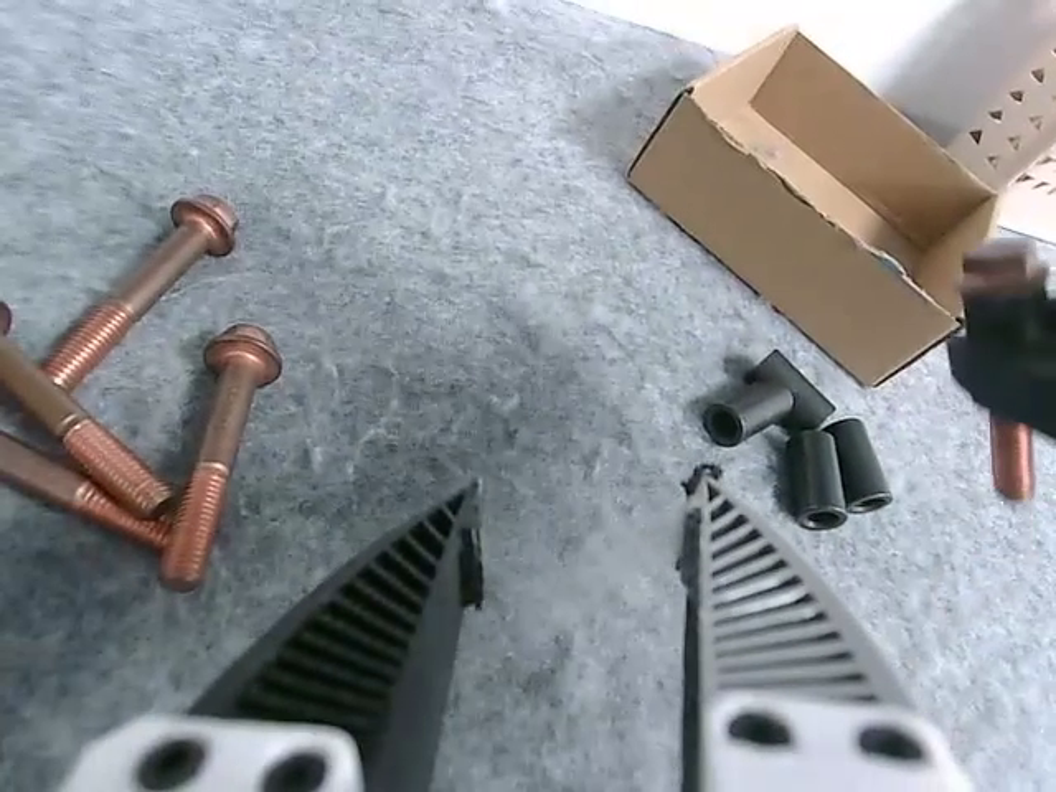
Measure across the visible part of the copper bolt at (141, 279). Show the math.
Real span ≈ 6.9 cm
Edge pixels: (44, 365), (228, 205)
Span in the image = √((228 − 44)² + (365 − 205)²) = 244 px
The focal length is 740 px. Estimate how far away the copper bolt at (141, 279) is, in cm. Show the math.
Distance from the camera = focal length × real span ÷ span in the image = 740 × 6.9 ÷ 244 = 20.9 cm
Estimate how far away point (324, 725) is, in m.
0.082
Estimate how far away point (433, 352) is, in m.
0.247
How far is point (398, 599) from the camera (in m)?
0.104
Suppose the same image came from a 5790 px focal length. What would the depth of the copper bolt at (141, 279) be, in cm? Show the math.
Distance from the camera = focal length × real span ÷ span in the image = 5790 × 6.9 ÷ 244 = 163.7 cm
